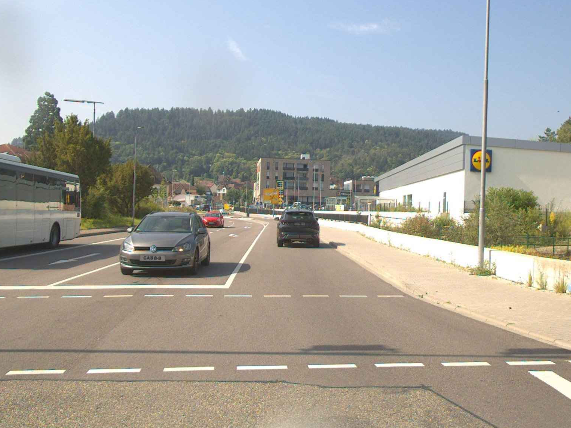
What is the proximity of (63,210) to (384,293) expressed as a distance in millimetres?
17409

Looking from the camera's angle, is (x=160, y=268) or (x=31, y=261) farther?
(x=31, y=261)

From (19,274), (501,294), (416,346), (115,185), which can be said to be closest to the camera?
(416,346)

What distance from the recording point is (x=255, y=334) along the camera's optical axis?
7499mm

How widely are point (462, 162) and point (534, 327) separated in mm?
49202

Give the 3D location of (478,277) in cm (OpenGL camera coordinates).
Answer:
(433, -136, -1335)

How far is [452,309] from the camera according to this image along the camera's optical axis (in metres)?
9.49

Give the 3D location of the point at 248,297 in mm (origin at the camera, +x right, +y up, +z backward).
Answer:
(-640, -1414, -10691)

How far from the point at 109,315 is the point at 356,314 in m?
3.57

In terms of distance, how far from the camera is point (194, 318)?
339 inches

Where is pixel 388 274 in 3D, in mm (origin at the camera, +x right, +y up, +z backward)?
(2522, -1404, -14624)

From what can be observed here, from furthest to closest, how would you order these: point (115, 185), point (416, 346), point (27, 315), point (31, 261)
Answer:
point (115, 185), point (31, 261), point (27, 315), point (416, 346)

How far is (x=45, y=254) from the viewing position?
21480 mm

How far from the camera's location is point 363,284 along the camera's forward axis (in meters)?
12.8

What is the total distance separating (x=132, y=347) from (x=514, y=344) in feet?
14.5

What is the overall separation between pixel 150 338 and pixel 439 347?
342cm

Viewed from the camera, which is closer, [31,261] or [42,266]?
[42,266]

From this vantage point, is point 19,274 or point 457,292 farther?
point 19,274

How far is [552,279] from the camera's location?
36.9ft

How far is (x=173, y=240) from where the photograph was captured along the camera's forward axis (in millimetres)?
14187

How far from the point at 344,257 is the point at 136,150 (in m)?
35.0

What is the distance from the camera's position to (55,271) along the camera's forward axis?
15592mm

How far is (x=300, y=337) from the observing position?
7.28 meters
